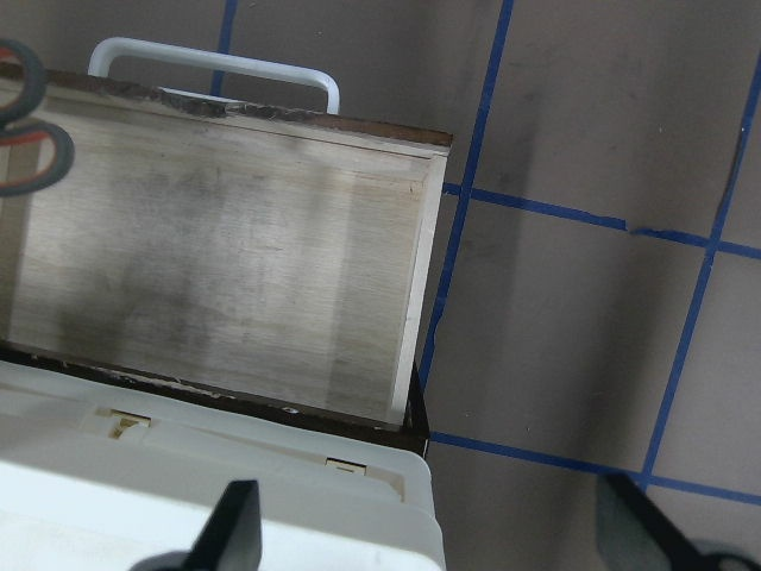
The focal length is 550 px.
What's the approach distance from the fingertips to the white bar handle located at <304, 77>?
22.2 cm
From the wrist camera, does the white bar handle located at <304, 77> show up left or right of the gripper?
left
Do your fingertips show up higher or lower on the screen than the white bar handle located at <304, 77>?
lower
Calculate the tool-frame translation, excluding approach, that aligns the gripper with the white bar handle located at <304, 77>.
left 6.5 cm, up 17.7 cm
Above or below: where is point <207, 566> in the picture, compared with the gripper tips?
below
